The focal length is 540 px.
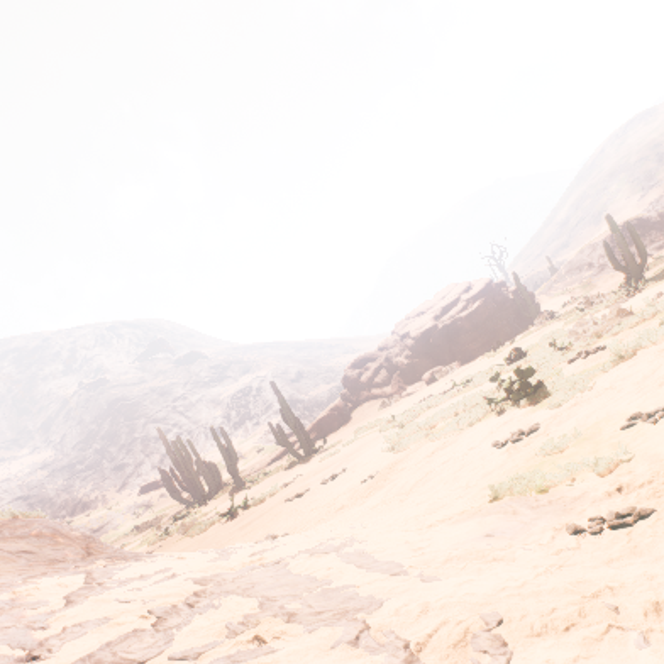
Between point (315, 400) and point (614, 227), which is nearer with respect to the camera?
point (614, 227)

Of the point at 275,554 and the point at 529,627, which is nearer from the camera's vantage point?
the point at 529,627

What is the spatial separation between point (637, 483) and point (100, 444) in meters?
73.9

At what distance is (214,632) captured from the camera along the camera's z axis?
85.7 inches

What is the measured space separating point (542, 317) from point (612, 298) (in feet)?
34.0

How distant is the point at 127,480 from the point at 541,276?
55.2m

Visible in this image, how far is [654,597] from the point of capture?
2.00 m

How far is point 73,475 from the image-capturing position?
6524cm

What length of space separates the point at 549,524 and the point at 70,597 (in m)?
3.09

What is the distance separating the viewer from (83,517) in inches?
1889

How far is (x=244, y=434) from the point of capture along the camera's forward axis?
2489 inches

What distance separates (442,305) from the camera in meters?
35.5

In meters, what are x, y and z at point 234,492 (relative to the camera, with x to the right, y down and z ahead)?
(-4.94, 8.23, 26.49)

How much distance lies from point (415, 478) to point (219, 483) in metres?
27.2

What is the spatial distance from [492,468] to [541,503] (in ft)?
7.52

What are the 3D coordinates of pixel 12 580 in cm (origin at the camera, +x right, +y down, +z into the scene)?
(-242, 190, 388)

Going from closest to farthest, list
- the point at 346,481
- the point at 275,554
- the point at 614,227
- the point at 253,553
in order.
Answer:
1. the point at 275,554
2. the point at 253,553
3. the point at 346,481
4. the point at 614,227

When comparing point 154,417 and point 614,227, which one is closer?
point 614,227

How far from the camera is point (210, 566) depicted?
12.1 ft

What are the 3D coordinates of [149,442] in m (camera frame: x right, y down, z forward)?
(-22.65, 14.18, 65.87)

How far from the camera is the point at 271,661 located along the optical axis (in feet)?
5.99

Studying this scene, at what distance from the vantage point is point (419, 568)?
10.2ft

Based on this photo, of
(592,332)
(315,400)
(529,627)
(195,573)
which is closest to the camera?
(529,627)
